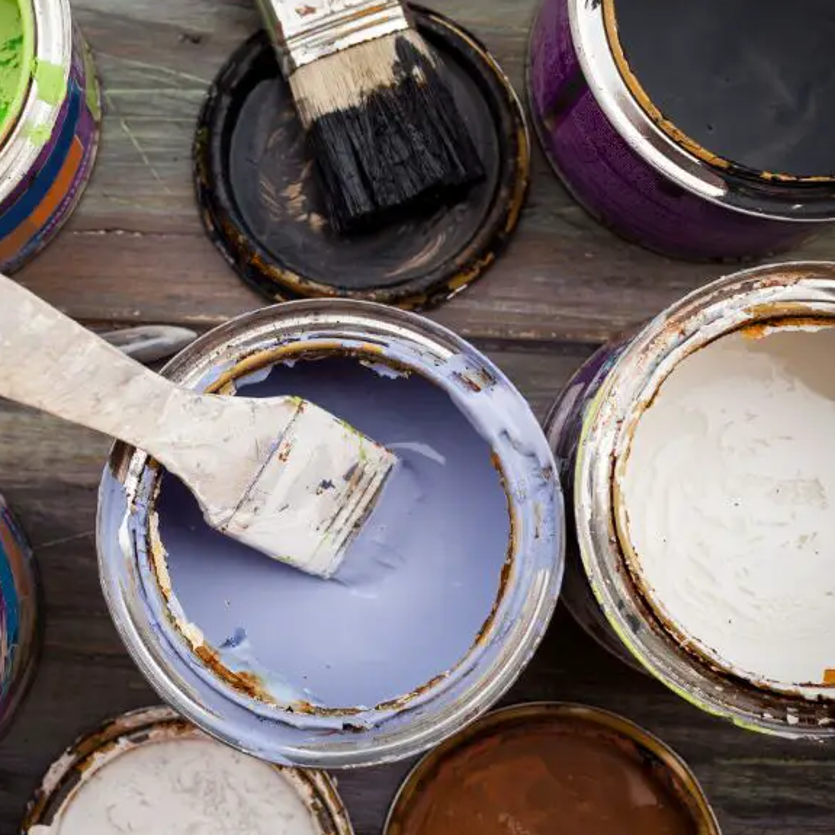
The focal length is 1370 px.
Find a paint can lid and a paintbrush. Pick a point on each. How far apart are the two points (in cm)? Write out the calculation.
Paint can lid: at (292, 208), depth ≈ 38.1 cm
Paintbrush: at (87, 381), depth ≈ 27.8 cm
Gap across the image ≈ 6.9 cm
Depth gap = 38.1 − 27.8 = 10.3 cm
Total distance = √(gap across the image² + depth gap²) = √(6.9² + 10.3²) = 12.4 cm
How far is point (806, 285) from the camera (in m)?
0.307
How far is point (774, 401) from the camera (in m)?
0.337
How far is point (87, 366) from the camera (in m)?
0.277
